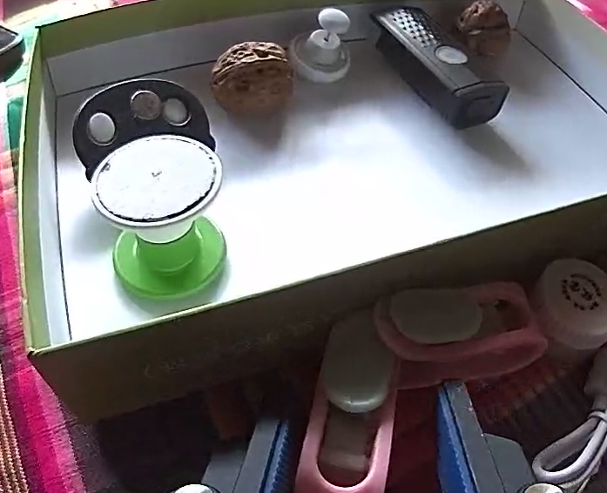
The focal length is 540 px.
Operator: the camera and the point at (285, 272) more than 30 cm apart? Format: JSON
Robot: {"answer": false}
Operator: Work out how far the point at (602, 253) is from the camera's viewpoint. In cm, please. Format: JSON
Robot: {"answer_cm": 16.5}
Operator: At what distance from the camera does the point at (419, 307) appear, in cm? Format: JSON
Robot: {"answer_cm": 12.2}
